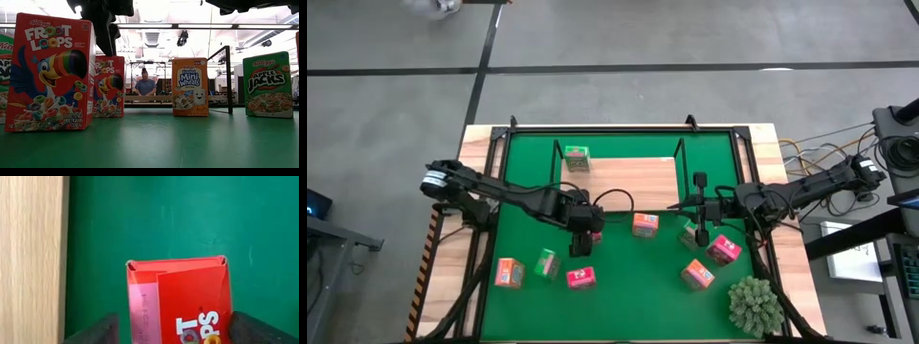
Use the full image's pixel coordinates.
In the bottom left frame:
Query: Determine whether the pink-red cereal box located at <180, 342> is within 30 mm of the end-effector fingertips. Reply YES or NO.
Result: YES
